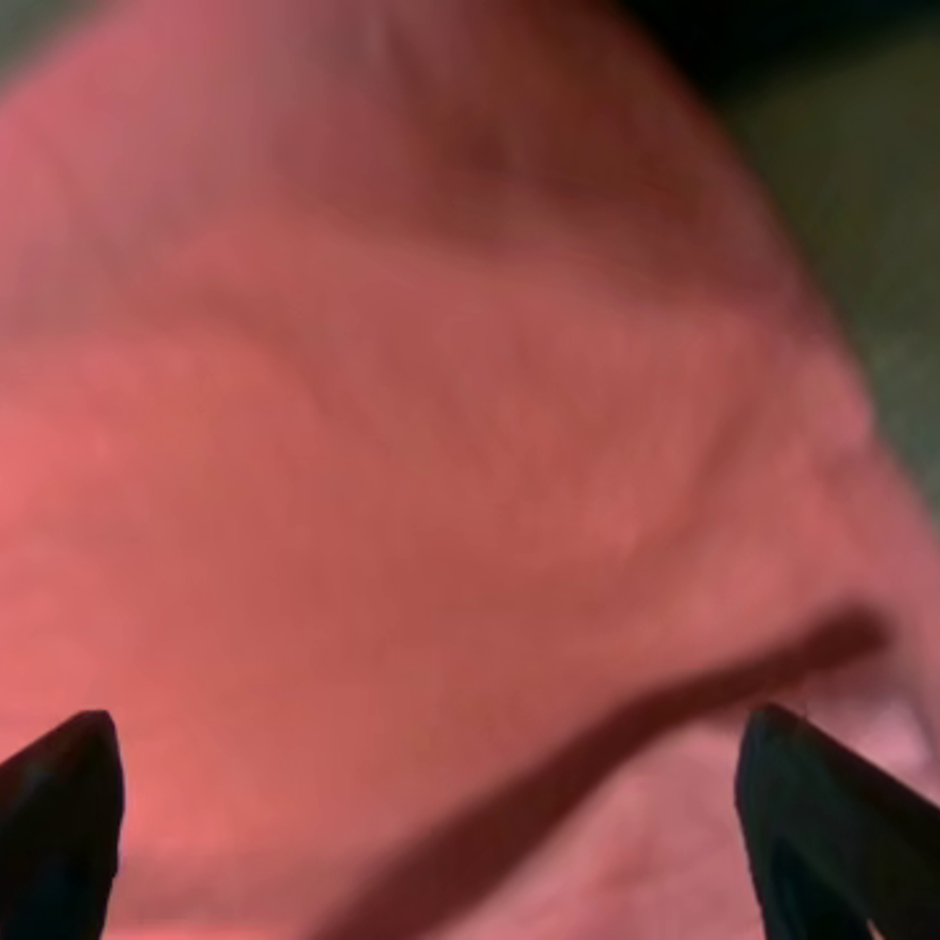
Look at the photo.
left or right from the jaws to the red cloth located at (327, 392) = left
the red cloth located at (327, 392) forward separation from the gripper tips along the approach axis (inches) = 4.6
